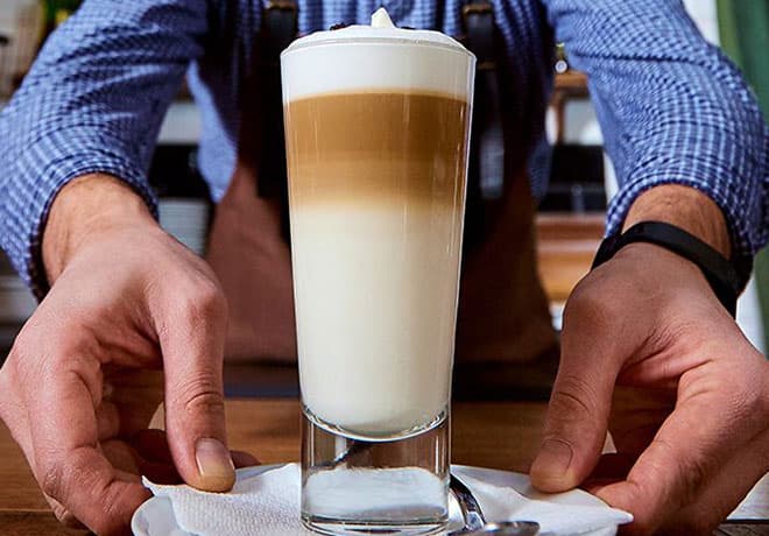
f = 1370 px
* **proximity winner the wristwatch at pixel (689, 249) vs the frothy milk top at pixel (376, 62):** The frothy milk top.
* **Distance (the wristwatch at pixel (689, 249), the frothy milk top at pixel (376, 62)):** 161 mm.
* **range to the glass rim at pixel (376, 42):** 444 mm.
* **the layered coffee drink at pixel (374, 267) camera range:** 451 mm.
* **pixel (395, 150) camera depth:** 449 mm.
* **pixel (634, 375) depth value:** 506 mm.
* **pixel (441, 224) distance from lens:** 460 mm.
